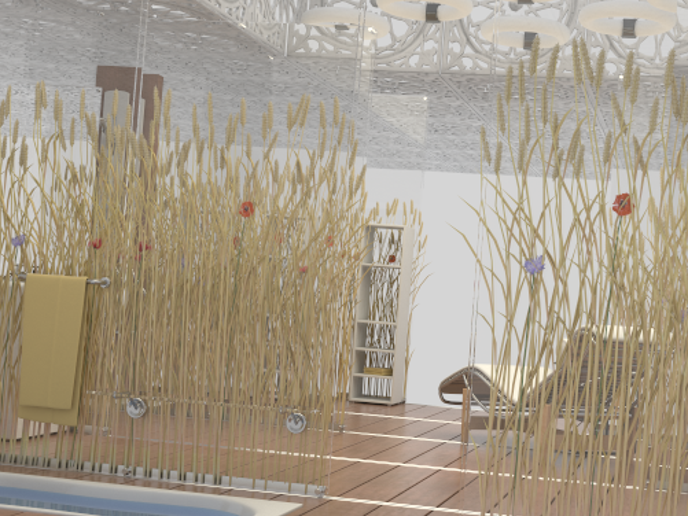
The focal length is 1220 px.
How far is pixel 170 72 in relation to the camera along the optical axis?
18.0 feet

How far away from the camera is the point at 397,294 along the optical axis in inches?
405

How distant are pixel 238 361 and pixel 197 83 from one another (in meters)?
1.24

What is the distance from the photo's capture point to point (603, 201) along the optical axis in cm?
370

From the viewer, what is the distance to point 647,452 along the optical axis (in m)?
3.62

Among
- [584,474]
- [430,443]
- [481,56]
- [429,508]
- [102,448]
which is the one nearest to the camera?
[584,474]

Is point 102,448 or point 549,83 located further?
point 102,448

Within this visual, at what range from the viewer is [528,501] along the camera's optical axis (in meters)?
3.71

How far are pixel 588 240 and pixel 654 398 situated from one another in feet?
1.71

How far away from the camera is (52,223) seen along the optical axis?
5.60 meters

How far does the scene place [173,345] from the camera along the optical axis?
541 cm

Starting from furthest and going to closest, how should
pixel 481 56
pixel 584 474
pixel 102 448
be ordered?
pixel 481 56
pixel 102 448
pixel 584 474

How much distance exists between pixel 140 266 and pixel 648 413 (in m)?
2.62

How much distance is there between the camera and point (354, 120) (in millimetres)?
5310

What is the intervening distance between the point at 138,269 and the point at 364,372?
4.84 m

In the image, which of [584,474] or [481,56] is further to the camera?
[481,56]

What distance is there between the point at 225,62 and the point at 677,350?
262 centimetres

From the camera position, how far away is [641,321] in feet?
12.0

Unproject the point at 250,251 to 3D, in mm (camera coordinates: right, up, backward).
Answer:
(-400, 27, -5333)

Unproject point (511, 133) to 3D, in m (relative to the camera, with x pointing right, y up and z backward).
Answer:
(0.52, 0.39, -3.79)

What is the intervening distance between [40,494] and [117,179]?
1.40m

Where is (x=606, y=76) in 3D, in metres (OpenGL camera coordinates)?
(0.81, 0.56, -3.71)

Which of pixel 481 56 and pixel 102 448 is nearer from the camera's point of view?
pixel 102 448
